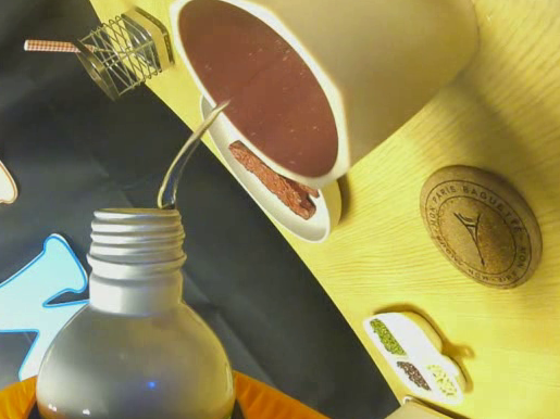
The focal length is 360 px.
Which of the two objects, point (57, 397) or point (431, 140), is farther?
point (431, 140)

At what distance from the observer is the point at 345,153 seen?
8.1 centimetres

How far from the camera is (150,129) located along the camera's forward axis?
64.2cm

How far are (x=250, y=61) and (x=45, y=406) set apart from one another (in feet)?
0.48

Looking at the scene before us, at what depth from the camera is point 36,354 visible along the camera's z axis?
52.2 cm

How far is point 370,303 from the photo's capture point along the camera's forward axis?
0.36 m

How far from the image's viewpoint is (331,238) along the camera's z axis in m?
0.35

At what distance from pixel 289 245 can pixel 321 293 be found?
0.361ft

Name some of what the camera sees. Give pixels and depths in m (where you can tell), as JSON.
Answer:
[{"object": "little wire holder", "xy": [126, 52]}, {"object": "wooden bench", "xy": [518, 98]}, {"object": "round cork coaster", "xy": [480, 226]}, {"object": "white cup", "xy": [376, 33], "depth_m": 0.073}, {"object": "thin clear stream", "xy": [187, 150]}, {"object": "small white dish", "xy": [284, 201], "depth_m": 0.347}]

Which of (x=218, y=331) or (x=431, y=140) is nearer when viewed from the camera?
(x=431, y=140)

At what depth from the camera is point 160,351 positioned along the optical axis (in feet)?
0.28

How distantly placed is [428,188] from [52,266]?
0.65 meters

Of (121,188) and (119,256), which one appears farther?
(121,188)

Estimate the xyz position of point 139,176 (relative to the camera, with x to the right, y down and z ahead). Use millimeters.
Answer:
(-255, -73, 618)

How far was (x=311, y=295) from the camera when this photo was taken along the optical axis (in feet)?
1.98

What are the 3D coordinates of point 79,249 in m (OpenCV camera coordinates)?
(-0.366, 0.084, 0.580)

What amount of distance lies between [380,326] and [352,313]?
8.4cm

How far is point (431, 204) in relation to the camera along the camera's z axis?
0.652 ft
